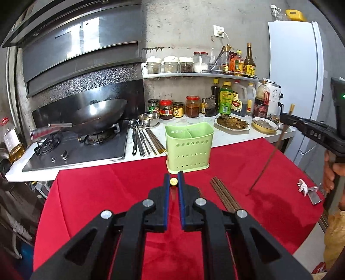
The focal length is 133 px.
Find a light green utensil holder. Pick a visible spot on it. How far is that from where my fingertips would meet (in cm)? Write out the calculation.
Where the fingertips would meet: at (172, 179), depth ~ 13.1 cm
Light green utensil holder: at (188, 149), depth ~ 37.9 cm
Ahead = object depth - fingertip depth = 37.9 - 13.1 = 24.8 cm
Right of the fingertips ~ 4.8 cm
Down from the fingertips ~ -2.4 cm
Total distance = sqrt(ahead**2 + right**2 + down**2) = sqrt(24.8**2 + 4.8**2 + (-2.4)**2) = 25.4 cm
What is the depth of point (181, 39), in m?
0.629
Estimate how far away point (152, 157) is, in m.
0.500
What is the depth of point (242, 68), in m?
0.700
